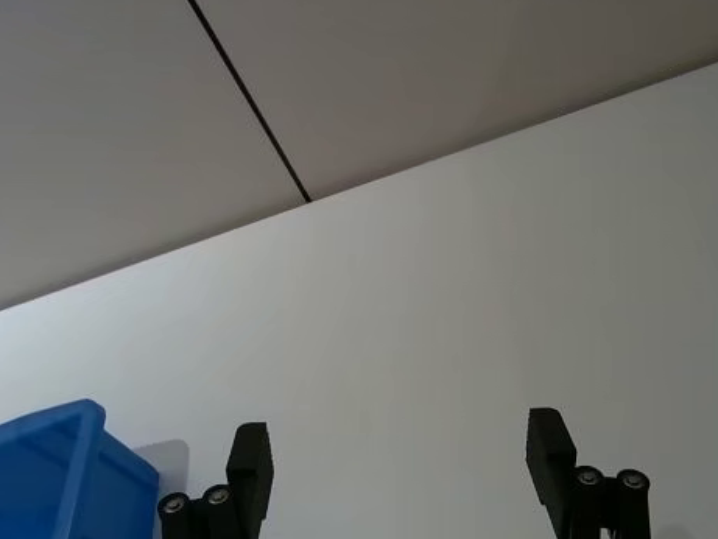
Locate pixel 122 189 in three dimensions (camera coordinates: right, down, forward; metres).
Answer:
(-0.192, -0.065, 0.506)

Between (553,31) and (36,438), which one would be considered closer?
(36,438)

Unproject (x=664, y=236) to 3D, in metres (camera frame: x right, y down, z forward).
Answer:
(0.180, -0.020, 0.355)

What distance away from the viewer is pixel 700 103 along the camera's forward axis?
417 millimetres

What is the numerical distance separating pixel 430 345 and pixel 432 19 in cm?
22.2

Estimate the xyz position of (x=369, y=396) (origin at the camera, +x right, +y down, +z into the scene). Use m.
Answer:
(0.007, 0.075, 0.362)

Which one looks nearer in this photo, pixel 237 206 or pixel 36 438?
pixel 36 438

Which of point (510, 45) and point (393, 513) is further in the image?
point (510, 45)

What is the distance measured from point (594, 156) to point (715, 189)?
8.5 centimetres

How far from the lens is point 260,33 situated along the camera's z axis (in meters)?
0.42

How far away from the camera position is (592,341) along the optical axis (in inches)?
12.91

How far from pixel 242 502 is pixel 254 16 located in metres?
0.35

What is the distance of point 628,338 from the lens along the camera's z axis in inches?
12.63

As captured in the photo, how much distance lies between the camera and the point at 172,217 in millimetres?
530

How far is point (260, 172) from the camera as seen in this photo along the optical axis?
50.1cm

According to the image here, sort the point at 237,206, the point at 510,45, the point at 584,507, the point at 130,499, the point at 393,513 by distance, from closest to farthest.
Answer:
the point at 584,507 < the point at 393,513 < the point at 130,499 < the point at 510,45 < the point at 237,206

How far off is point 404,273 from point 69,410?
0.720 feet

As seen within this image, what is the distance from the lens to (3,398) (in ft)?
1.62

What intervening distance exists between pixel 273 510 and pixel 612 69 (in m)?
0.38

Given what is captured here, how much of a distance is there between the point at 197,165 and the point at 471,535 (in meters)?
0.35

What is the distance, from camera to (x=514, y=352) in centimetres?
34.3

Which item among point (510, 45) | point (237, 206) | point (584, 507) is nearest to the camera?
point (584, 507)

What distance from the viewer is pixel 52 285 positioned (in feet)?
1.89
